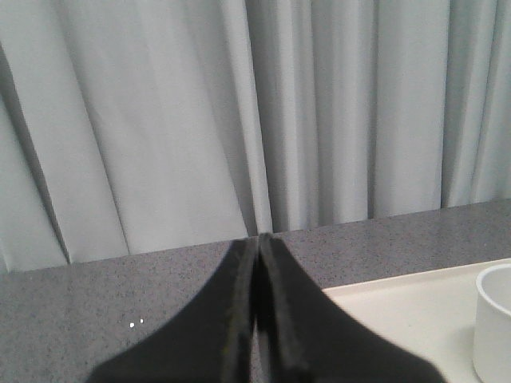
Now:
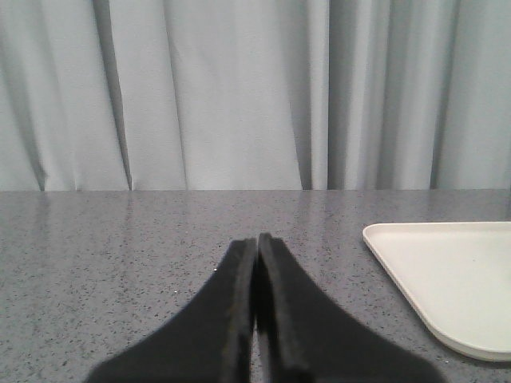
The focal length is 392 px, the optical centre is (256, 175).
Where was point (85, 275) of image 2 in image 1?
out of view
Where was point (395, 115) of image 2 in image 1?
[330, 154]
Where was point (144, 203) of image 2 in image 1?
[84, 285]
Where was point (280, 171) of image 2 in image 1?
[224, 223]
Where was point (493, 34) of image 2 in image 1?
[413, 71]
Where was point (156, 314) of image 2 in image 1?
out of view
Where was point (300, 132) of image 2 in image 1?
[240, 182]
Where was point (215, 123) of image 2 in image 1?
[152, 185]
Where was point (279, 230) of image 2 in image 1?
hidden
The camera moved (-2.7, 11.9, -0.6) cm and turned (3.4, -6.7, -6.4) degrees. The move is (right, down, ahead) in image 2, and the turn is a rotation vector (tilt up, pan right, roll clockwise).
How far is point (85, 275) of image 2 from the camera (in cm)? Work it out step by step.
Same point in image 1: out of view, so can't triangulate
Depth by eye ~ 36.4 cm
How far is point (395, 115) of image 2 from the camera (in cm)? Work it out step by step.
Same point in image 1: (330, 154)
Lens distortion: small
Corrected for the turn = (330, 154) rotated by (-3.4, 6.7, 6.4) degrees = (379, 188)
Shift in y = 188 - 115 = 73 px
Pixels from centre = 188 - 175 = 13 px
Depth = (focal length * move down - pixels from centre * move ahead) / shift = (392 * 11.9 - 13 * (-0.6)) / 73 = (4664.8 - (-7.8)) / 73 = 4672.6 / 73 = 64.0 cm
